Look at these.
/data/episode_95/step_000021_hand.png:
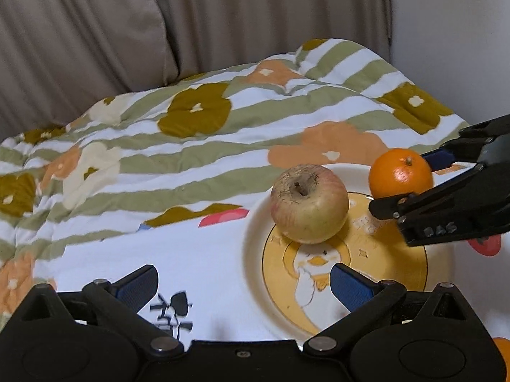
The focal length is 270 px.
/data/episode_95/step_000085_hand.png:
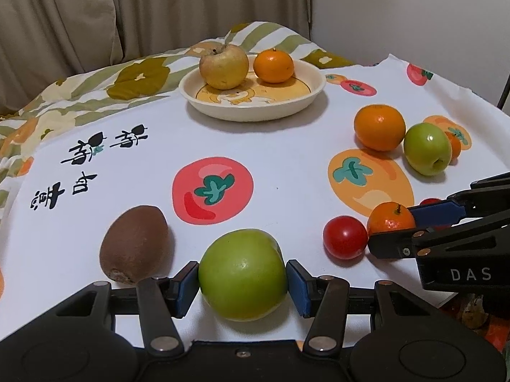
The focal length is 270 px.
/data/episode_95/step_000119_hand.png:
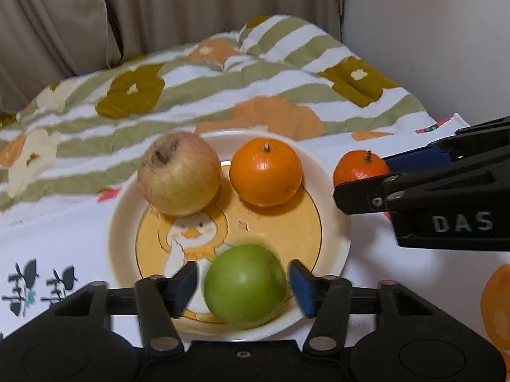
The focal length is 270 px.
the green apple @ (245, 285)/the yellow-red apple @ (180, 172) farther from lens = the yellow-red apple
